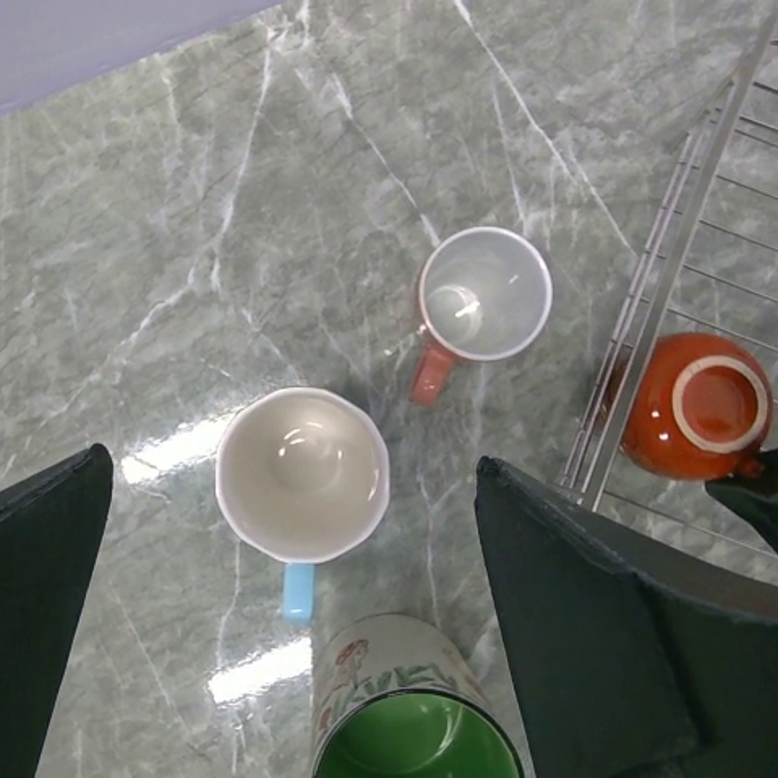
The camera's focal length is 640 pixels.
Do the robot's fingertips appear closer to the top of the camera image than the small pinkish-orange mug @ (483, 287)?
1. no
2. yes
1
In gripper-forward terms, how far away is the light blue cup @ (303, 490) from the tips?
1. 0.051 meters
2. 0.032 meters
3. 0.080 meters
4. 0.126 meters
3
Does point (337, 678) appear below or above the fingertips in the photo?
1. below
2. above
1
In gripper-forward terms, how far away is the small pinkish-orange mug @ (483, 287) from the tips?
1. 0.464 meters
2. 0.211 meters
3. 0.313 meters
2
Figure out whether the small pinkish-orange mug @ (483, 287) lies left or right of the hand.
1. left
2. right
2
